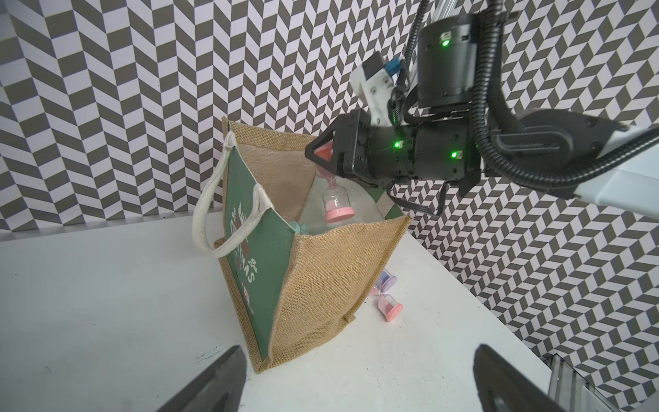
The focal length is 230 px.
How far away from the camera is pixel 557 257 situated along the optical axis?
537 millimetres

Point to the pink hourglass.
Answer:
[337,200]

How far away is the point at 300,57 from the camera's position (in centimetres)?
46.7

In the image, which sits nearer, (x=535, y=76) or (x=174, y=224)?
(x=174, y=224)

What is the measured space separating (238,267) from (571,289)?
710 millimetres

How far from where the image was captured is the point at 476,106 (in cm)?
18.7

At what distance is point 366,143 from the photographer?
266 millimetres

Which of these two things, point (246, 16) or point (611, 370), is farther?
point (611, 370)

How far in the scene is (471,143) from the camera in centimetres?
20.6

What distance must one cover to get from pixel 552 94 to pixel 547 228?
0.913 ft

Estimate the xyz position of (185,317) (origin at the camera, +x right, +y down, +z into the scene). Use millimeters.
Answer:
(-226, 138, 330)

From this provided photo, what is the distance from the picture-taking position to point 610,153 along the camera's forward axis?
0.168 meters

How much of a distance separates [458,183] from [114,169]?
0.517 meters

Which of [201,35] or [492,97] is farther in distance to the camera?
[201,35]

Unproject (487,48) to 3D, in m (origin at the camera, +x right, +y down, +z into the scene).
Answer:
(0.116, -0.124, 0.183)

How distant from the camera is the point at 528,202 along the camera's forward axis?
0.559 m

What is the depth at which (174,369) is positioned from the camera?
285 millimetres
